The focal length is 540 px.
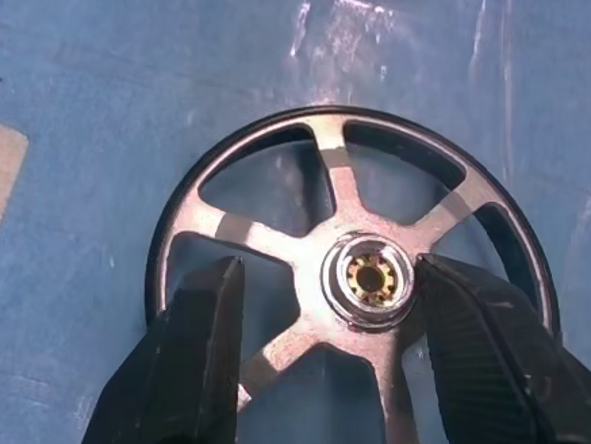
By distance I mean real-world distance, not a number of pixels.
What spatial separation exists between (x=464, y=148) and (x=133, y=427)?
10.2 cm

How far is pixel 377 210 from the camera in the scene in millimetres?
125

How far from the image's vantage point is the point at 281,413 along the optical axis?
11.3 cm

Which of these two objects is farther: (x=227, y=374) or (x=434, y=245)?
(x=434, y=245)

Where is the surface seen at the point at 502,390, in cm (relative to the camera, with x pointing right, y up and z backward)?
(2.7, -2.2, -6.9)

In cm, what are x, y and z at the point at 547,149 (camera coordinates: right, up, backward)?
(6.3, 1.8, -13.4)

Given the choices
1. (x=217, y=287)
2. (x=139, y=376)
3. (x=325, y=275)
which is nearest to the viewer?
(x=139, y=376)

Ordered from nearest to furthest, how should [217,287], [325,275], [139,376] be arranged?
1. [139,376]
2. [217,287]
3. [325,275]

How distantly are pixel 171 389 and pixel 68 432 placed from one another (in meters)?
0.069

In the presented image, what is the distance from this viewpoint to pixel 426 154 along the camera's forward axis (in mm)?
124

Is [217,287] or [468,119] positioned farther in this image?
[468,119]

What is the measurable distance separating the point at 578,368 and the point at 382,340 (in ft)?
0.162

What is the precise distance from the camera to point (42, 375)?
11.9cm

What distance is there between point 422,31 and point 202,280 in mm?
87

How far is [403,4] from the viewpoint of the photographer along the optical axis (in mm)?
137

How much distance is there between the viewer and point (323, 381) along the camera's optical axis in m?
0.113

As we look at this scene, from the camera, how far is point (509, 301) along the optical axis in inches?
3.14

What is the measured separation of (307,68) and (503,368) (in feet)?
0.293

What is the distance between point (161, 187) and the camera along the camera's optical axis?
12.6cm

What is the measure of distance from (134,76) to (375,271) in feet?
0.247

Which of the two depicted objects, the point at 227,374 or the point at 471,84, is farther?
the point at 471,84

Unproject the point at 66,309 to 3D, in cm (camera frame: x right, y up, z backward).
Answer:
(-5.4, -2.1, -12.1)

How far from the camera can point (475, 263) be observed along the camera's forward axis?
0.124 meters
